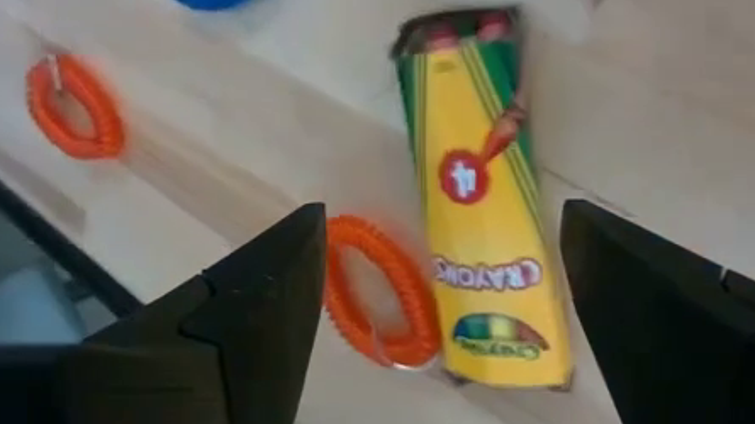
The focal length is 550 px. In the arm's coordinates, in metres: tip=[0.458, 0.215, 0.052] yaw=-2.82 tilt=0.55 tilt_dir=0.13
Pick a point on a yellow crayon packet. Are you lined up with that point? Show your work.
Yellow crayon packet: at (479, 260)
Where the gripper would land: (523, 177)
Error right in the image ≈ -0.009 m
Error up in the image ≈ -0.024 m
Image right, in the arm's axes = (cos(yaw), sin(yaw)) = (cos(-2.82), sin(-2.82)) = (-0.949, -0.316)
Image up, in the arm's axes = (-sin(yaw), cos(yaw)) = (0.316, -0.949)
Move = error right * image right + error up * image up = -0.009 * (-0.949, -0.316) + (-0.024) * (0.316, -0.949) = (0.001, 0.026) m
Goal = tip + move = (0.458, 0.215) + (0.001, 0.026) = (0.459, 0.241) m
Distance to move = sqrt(0.001^2 + 0.026^2) = 0.026 m
Lined up (within 0.02 m)? 0.026 >= 0.02, so no
